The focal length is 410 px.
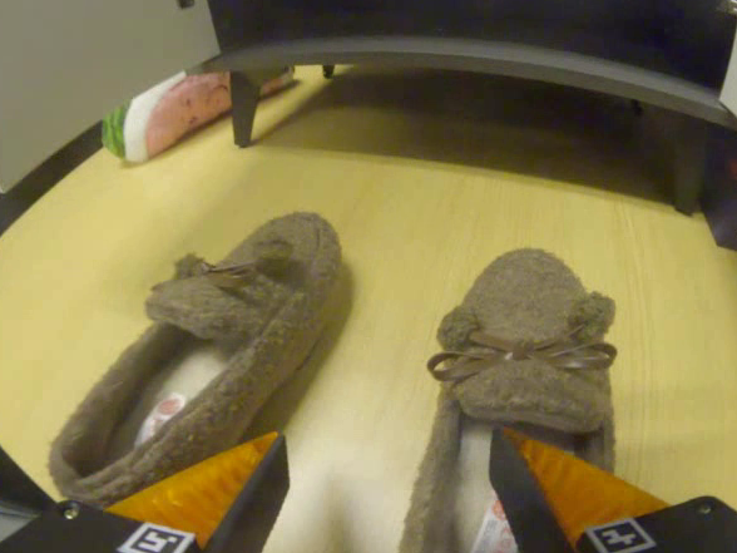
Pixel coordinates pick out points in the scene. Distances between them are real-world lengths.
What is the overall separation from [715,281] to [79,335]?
1.628 feet

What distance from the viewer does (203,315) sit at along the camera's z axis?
0.15 m

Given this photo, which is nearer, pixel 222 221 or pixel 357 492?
pixel 357 492

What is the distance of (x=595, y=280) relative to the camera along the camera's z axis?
23.8cm

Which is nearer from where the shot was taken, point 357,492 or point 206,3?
point 357,492

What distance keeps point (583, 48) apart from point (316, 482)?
407 mm

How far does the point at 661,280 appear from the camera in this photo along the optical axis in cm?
23.0

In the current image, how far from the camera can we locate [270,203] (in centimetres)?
33.1

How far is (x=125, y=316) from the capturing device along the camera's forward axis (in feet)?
0.88

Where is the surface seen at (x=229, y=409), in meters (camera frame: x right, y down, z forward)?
(-0.059, 0.063, 0.155)

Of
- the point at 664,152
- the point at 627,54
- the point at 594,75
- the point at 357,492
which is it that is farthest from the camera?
the point at 664,152

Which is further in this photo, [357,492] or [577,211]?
[577,211]

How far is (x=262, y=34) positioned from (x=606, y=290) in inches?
16.52

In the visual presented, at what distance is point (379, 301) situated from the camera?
0.818 ft

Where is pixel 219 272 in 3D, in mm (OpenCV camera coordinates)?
(-67, -2, 172)

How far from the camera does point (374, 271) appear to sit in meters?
0.27

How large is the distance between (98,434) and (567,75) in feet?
1.19

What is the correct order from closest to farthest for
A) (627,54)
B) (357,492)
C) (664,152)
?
(357,492) → (627,54) → (664,152)

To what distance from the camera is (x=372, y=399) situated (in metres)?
0.21

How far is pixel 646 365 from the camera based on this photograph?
192 millimetres

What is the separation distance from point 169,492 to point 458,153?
0.35 m

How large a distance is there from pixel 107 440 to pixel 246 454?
9.0cm

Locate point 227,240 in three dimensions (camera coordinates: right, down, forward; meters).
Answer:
(-0.112, -0.033, 0.307)
